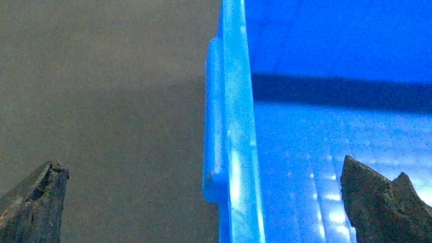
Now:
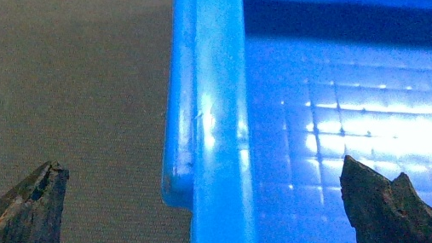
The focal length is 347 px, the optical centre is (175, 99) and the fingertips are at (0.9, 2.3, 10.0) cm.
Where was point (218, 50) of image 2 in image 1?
[240, 100]
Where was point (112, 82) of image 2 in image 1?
[150, 136]
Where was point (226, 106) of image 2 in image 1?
[245, 130]
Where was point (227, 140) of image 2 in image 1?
[245, 147]
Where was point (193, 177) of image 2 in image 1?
[225, 175]
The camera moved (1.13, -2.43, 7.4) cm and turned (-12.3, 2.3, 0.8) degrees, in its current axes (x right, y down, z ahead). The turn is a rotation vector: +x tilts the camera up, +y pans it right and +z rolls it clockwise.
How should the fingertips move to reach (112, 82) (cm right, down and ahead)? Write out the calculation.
Same point in image 1: (150, 136)
Lens distortion: small
Corrected for the turn = (150, 136) rotated by (12.3, -2.3, -0.8) degrees = (136, 62)
Disparity in x = 136 - 112 = 24 px
Pixels from centre = 136 - 175 = -39 px
Depth = (focal length · move right - pixels from centre · move ahead) / disparity = (347 · 1.13 - (-39) · 7.4) / 24 = (392.11 - (-288.6)) / 24 = 680.71 / 24 = 28.4 cm
Right of the camera = (x - centre x) · depth / focal length = (112 - 175) · 28.4 / 347 = -5.2 cm
Down from the camera = (y - centre y) · depth / focal length = (82 - 99) · 28.4 / 347 = -1.4 cm
From the fingertips = (right, down, depth) - fingertips = (-5.2, -1.4, 28.4) - (0.9, 2.3, 10.0) = (-6.1, -3.7, 18.4) cm
Between the fingers? no
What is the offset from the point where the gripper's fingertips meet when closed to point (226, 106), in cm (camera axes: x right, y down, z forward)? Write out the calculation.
Same point in image 1: (245, 130)
Lens distortion: small
Corrected for the turn = (245, 130) rotated by (12.3, -2.3, -0.8) degrees = (231, 54)
Disparity in y = 54 - 106 = -52 px
Pixels from centre = 54 - 99 = -45 px
Depth = (focal length · move down - pixels from centre · move ahead) / disparity = (347 · (-2.43) - (-45) · 7.4) / (-52) = (-843.21 - (-333)) / (-52) = -510.21 / (-52) = 9.8 cm
Right of the camera = (x - centre x) · depth / focal length = (226 - 175) · 9.8 / 347 = 1.4 cm
Down from the camera = (y - centre y) · depth / focal length = (106 - 99) · 9.8 / 347 = 0.2 cm
From the fingertips = (right, down, depth) - fingertips = (1.4, 0.2, 9.8) - (0.9, 2.3, 10.0) = (0.5, -2.1, -0.2) cm
Between the fingers? no
